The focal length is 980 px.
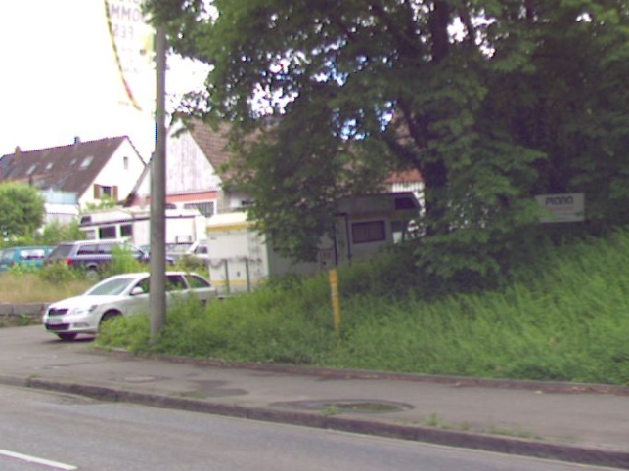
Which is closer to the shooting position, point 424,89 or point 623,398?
point 623,398

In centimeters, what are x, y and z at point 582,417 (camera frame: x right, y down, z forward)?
(268, 177, 958)

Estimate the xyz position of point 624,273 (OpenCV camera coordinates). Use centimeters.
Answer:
(492, 58, 1524)

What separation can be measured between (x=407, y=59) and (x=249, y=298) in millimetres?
8203

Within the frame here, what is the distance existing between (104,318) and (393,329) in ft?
28.0

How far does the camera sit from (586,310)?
45.4ft

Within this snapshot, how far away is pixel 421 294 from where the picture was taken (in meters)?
17.1

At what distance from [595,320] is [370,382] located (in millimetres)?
3095

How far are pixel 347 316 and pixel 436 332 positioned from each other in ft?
6.77

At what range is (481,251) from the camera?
15.4m

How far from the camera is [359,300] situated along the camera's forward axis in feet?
57.7

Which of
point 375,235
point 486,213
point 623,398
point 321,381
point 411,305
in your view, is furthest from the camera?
point 375,235

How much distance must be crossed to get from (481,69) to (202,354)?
659 cm

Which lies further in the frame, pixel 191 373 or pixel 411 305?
pixel 411 305

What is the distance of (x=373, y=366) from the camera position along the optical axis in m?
14.3

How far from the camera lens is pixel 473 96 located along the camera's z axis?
1461 centimetres

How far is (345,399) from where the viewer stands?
11.4 metres

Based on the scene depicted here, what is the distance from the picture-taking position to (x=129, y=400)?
12.7 metres

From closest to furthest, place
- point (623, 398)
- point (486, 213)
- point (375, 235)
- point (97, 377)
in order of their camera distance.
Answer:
point (623, 398) → point (97, 377) → point (486, 213) → point (375, 235)

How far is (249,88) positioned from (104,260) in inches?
645

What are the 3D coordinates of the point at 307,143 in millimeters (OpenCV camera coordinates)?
(-107, -1762, 19313)

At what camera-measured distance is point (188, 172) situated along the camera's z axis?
1829 inches

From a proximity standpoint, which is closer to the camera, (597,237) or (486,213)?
(486,213)
